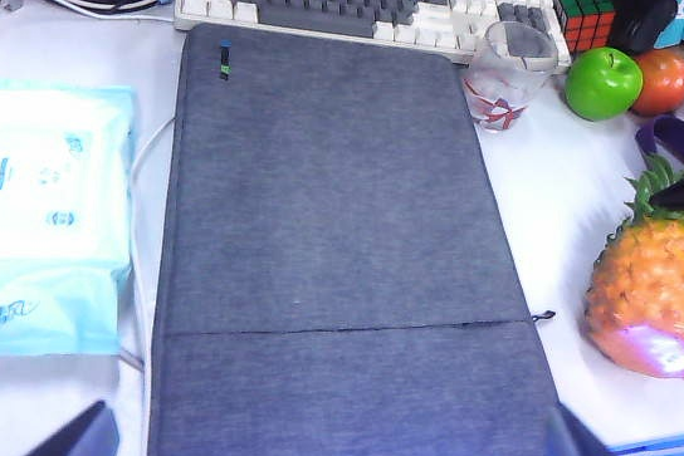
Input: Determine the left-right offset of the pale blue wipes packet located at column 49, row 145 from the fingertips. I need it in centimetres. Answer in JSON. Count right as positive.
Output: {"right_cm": -22.2}
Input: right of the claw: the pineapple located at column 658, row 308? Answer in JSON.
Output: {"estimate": true}
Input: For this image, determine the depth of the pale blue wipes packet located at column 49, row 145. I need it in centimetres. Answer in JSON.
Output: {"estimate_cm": 39.3}
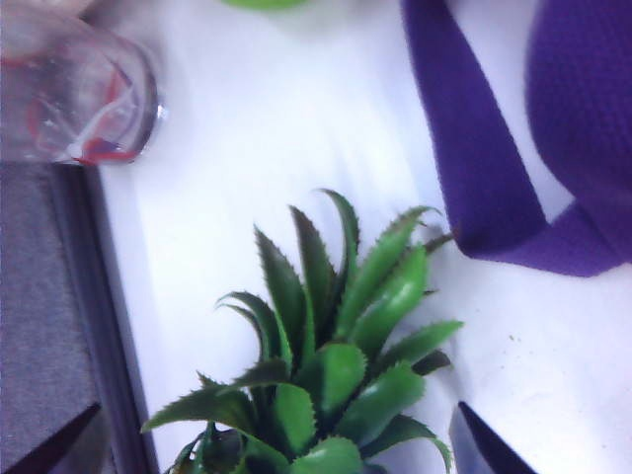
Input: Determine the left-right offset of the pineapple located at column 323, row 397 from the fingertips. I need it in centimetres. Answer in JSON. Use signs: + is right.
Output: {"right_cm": 0.9}
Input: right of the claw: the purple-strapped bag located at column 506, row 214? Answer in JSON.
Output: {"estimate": true}
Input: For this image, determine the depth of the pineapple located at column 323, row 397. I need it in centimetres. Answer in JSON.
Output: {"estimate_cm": 14.2}
